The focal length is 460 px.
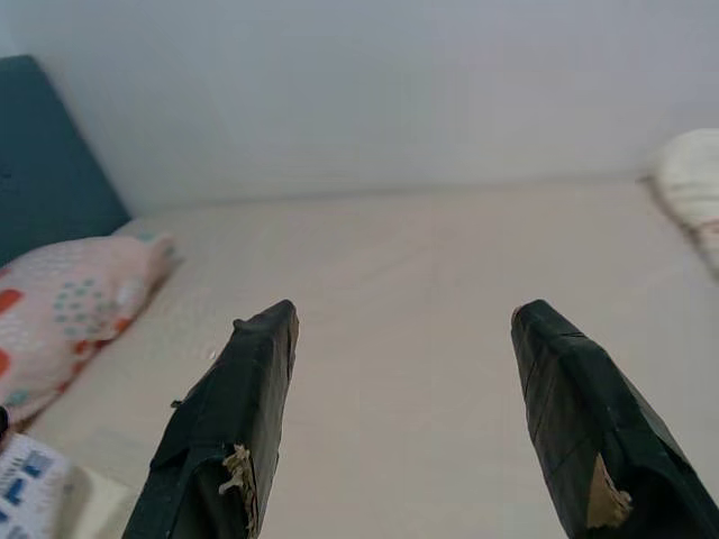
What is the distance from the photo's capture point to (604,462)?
0.06 metres

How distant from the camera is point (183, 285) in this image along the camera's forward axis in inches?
33.91

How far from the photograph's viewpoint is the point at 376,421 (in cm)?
51.4

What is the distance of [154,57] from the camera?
37.48 inches

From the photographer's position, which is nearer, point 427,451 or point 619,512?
point 619,512

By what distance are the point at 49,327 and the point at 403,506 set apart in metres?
0.59

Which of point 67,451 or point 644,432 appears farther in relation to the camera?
point 67,451

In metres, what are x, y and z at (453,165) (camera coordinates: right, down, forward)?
(0.186, -0.198, 0.902)

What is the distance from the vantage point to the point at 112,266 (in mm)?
793

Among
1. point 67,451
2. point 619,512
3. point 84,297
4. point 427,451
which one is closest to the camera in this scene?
point 619,512

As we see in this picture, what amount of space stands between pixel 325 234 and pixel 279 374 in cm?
80.4

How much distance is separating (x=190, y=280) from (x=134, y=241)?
120 mm

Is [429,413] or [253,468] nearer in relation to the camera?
[253,468]

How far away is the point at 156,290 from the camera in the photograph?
87.3 centimetres

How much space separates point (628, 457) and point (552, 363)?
0.072 feet

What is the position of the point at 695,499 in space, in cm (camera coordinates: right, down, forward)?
(4.3, 2.9, 5.8)

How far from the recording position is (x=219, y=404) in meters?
0.07

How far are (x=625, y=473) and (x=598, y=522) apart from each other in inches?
0.43

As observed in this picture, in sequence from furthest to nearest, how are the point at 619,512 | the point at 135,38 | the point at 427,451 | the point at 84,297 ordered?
the point at 135,38 → the point at 84,297 → the point at 427,451 → the point at 619,512

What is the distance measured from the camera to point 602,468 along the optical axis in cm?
6.5

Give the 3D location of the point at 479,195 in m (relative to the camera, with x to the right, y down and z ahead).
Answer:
(0.230, -0.134, 0.876)

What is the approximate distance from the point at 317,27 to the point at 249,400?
0.89 meters

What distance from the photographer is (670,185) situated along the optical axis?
69.9 centimetres
